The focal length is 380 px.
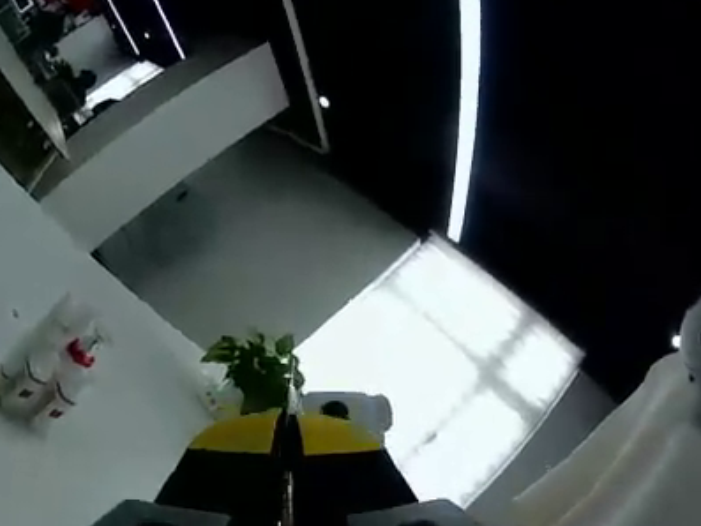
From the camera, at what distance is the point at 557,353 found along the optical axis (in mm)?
2540

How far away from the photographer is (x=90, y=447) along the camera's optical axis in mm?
405

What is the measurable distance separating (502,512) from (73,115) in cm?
504.5

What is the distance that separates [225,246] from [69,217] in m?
1.38

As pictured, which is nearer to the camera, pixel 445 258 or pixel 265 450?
pixel 265 450

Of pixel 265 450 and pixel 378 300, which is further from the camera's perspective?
pixel 378 300

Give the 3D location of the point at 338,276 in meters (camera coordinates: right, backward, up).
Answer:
(-0.097, -2.969, -0.106)

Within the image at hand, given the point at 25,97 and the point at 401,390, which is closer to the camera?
the point at 25,97

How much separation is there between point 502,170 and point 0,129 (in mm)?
4013

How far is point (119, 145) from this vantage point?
2213 millimetres

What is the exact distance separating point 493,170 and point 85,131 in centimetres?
315.0

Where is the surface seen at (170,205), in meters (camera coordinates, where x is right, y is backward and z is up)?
(-1.822, -3.455, 0.580)

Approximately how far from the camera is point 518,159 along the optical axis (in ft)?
7.35

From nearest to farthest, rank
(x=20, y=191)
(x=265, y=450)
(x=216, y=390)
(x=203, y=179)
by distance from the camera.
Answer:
(x=265, y=450) < (x=20, y=191) < (x=216, y=390) < (x=203, y=179)

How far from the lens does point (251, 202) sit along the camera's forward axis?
11.222 feet

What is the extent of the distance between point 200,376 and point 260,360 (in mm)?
378

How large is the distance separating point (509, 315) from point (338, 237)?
5.120 feet

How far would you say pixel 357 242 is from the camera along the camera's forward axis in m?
3.13

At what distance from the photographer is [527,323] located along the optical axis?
2.68 meters

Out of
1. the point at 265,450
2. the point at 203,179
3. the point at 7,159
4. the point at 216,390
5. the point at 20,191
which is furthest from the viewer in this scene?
the point at 203,179

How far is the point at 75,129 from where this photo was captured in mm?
2679

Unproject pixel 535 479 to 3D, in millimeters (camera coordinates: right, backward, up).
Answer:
(1357, -2048, -1486)

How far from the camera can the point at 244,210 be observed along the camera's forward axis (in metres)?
3.37
